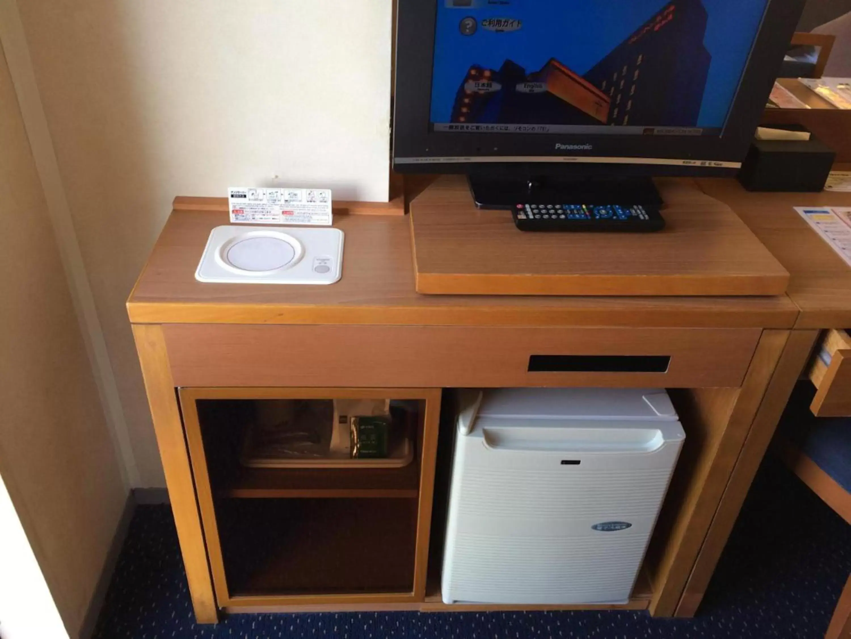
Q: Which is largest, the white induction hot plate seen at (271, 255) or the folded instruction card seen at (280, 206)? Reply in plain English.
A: The white induction hot plate comes out bigger.
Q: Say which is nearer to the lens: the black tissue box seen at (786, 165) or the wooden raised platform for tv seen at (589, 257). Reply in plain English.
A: Going with the wooden raised platform for tv.
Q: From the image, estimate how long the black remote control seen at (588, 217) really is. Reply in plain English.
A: Estimated 0.7 feet.
